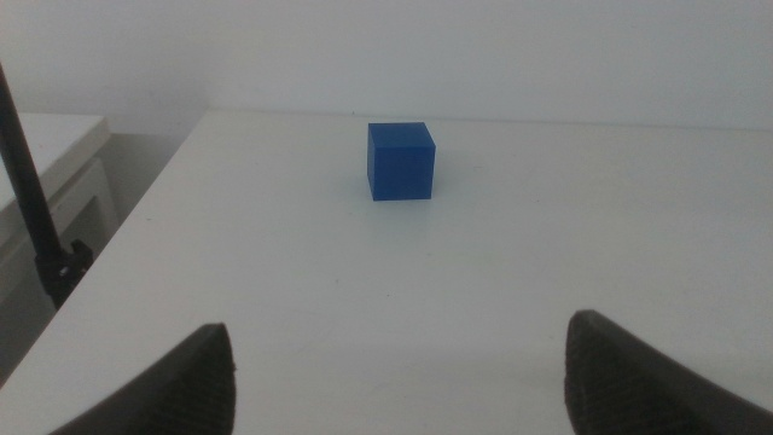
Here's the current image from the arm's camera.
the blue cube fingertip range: 33.5 centimeters.
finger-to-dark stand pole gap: 44.5 centimeters.
